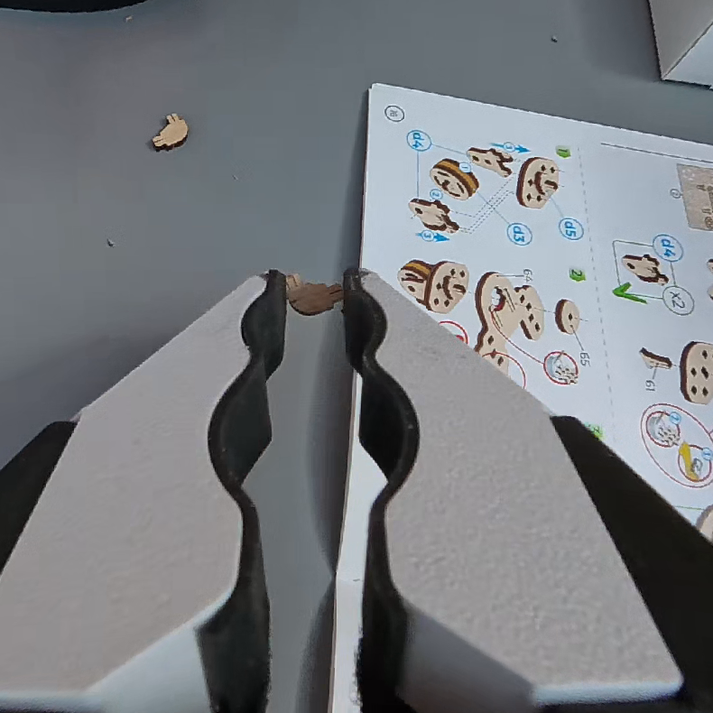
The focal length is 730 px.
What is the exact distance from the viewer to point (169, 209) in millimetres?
205

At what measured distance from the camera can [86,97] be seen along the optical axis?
0.691 feet

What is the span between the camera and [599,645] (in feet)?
0.228

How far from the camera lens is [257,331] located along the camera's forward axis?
0.391 feet

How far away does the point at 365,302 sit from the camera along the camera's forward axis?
122 mm
